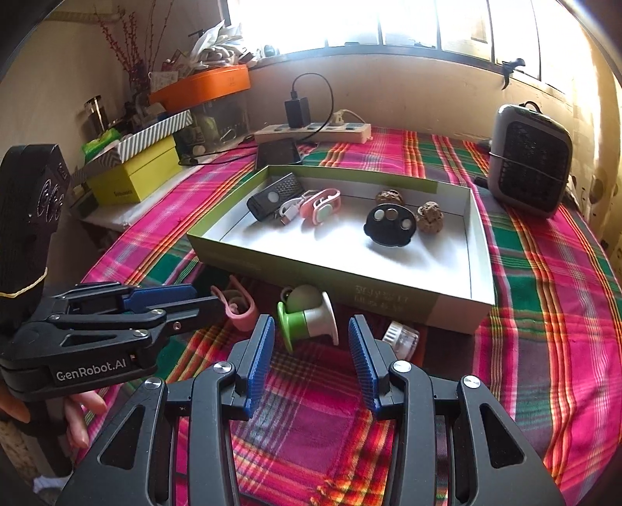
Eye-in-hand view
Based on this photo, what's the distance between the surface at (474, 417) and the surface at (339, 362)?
It's about 9.7 centimetres.
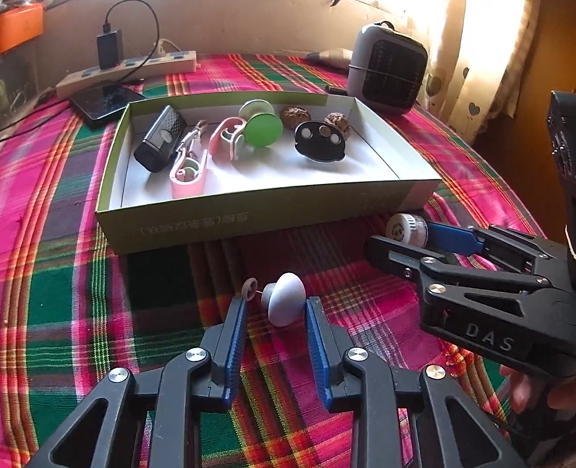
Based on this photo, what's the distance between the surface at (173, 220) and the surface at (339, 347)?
It's about 9.8 centimetres.
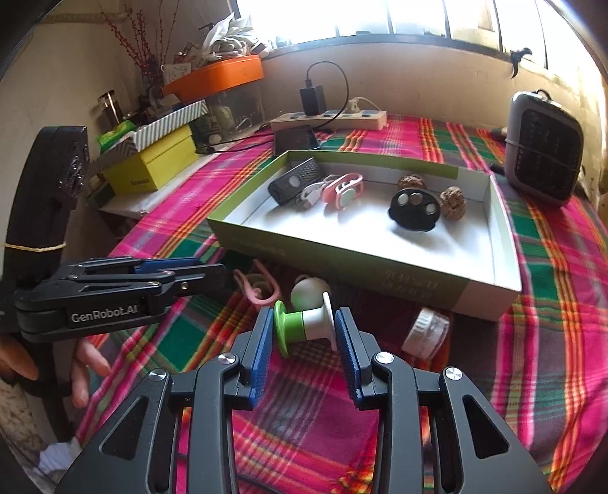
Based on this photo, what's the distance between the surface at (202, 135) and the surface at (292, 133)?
It's about 31.7 centimetres.
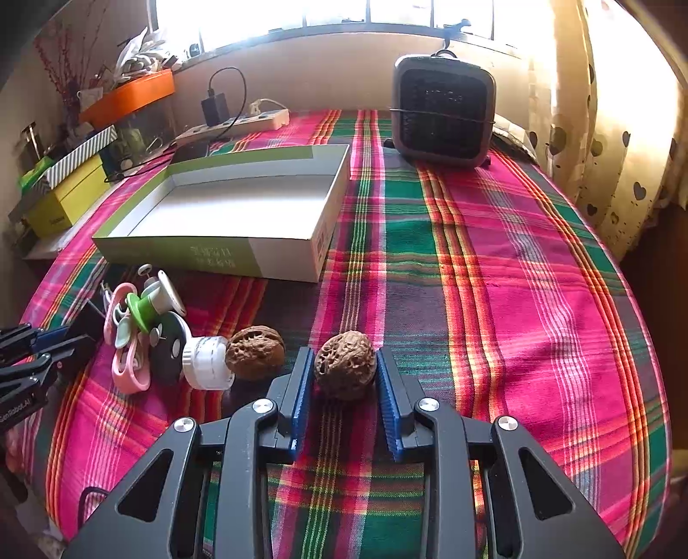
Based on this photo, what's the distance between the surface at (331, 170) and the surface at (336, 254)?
It's about 12.0 centimetres.
